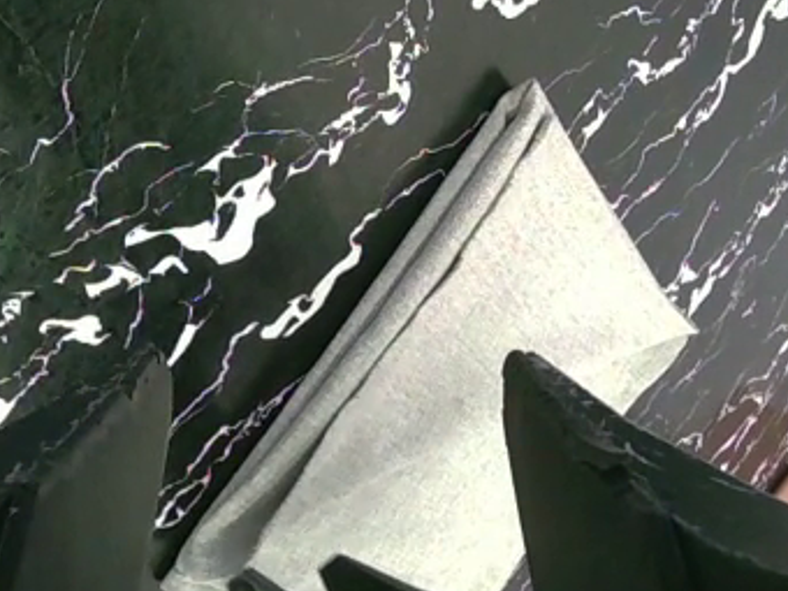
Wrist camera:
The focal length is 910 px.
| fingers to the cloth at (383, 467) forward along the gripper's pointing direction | 4.4 in |
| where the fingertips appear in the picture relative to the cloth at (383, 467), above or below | above |
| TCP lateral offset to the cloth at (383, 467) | right by 0.6 in |
